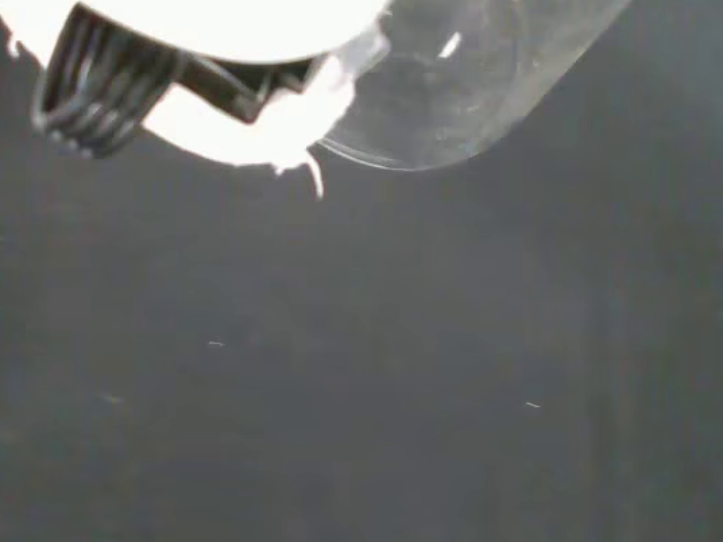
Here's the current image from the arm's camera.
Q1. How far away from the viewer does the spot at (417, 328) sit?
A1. 29.0 centimetres

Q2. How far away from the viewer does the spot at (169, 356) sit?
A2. 25.9 centimetres

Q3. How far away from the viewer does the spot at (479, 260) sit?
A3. 30.7 centimetres

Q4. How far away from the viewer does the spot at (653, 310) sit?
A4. 32.7 centimetres

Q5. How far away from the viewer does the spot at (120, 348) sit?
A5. 25.5 centimetres

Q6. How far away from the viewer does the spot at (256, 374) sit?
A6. 26.6 centimetres

